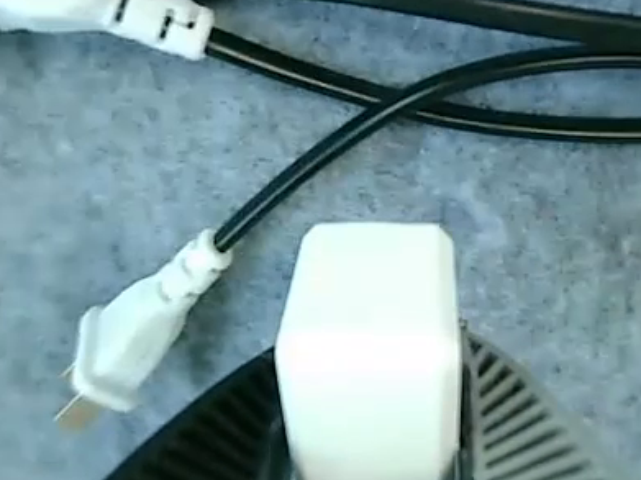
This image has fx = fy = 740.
Q: Which is further off, the loose two-prong plug seen at (120, 343) or pixel (413, 361)?
A: loose two-prong plug seen at (120, 343)
Q: how far the loose two-prong plug seen at (120, 343) from pixel (476, 313)
Report lengths in inches.
A: 3.2
Q: Pixel (390, 94) from the grey worktop seen at (636, 256), distance (inches)?
A: 2.6
Q: How far does the grey worktop seen at (636, 256) lie from the point of view of this shot (inches)?
A: 6.2
Q: Straight-line distance, pixel (413, 361) to pixel (553, 86) (inches)?
A: 3.0
Q: depth from camera for pixel (156, 15)
Report lengths in inches.
A: 5.8
